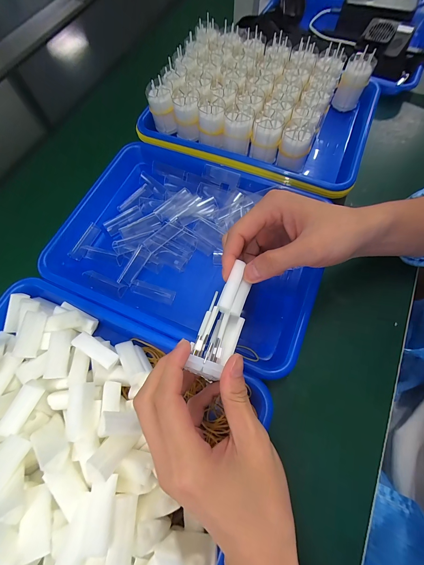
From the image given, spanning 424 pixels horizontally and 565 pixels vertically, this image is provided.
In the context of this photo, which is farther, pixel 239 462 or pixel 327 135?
pixel 327 135

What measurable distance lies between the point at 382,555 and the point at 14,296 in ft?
1.54

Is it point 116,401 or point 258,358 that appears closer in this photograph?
point 116,401

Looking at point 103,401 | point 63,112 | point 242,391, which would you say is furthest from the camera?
point 63,112

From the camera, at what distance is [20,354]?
244 mm

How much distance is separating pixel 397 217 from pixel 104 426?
0.31m

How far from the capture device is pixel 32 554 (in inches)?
7.14

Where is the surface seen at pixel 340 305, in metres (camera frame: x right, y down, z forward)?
(0.162, 0.029, 0.314)

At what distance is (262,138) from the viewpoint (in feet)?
1.09

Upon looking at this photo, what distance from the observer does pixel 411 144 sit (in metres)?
0.44

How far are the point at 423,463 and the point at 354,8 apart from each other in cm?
78.5

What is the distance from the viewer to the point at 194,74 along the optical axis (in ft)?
1.20

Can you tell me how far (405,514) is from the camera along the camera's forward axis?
0.839 feet

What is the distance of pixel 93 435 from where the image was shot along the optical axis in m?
0.21

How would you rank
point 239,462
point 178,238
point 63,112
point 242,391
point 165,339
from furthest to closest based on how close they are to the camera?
1. point 63,112
2. point 178,238
3. point 165,339
4. point 242,391
5. point 239,462

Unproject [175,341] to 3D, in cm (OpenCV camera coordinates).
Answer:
(-3.9, 6.4, 27.0)

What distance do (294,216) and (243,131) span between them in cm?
20.2

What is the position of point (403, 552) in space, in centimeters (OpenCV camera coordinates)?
(18.3, 25.7, 23.7)

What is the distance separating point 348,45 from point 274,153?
12.36 inches

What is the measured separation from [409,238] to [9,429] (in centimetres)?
41.4

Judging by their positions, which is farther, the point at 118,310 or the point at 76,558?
the point at 118,310

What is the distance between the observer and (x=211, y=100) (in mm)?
348

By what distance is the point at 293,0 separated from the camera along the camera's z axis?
0.55m
